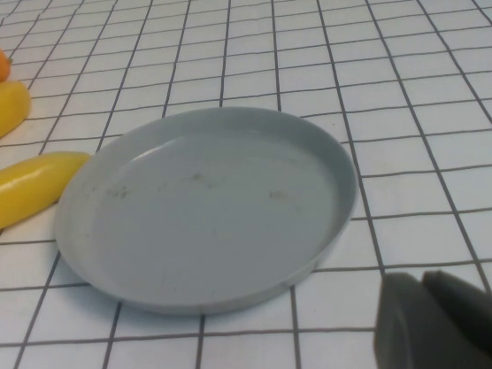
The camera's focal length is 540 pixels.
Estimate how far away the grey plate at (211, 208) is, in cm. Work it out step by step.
True span: about 18.9 cm
Opposite edges: (56, 234), (356, 188)
Apparent span = sqrt((356 - 56)^2 + (234 - 188)^2) = 304 px
Depth = focal length * true span / apparent span = 540 * 18.9 / 304 = 33.6 cm
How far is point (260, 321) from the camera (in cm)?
28.3
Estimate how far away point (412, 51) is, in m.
0.485
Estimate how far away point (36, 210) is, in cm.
37.3
